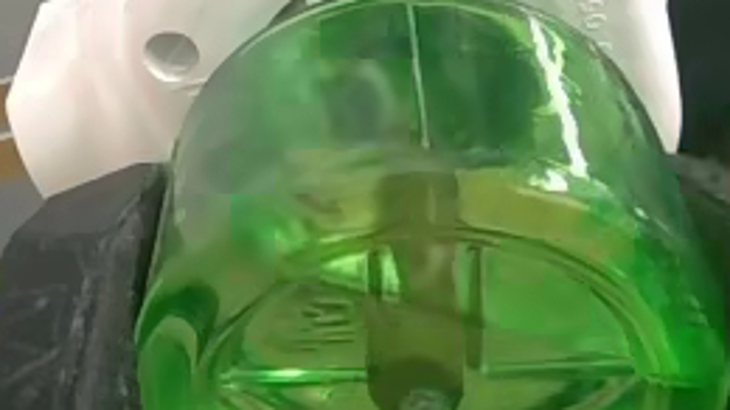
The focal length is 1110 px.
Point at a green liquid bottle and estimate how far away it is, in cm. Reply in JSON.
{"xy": [436, 355], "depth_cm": 7.8}
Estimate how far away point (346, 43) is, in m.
0.087
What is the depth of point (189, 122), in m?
0.093
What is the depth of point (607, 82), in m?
0.087
